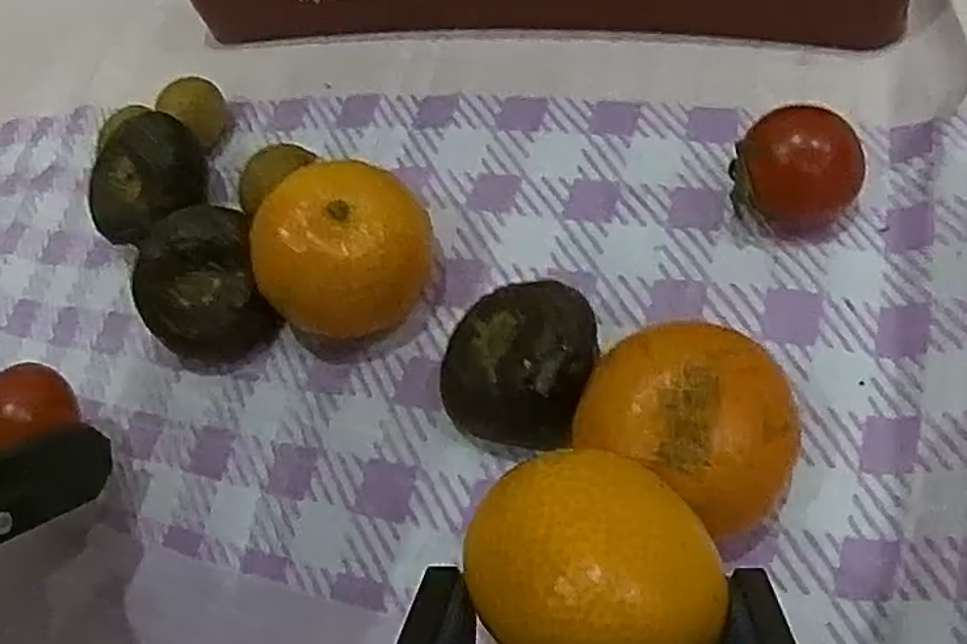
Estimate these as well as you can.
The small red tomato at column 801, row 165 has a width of 0.03 m.
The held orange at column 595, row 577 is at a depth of 0.10 m.
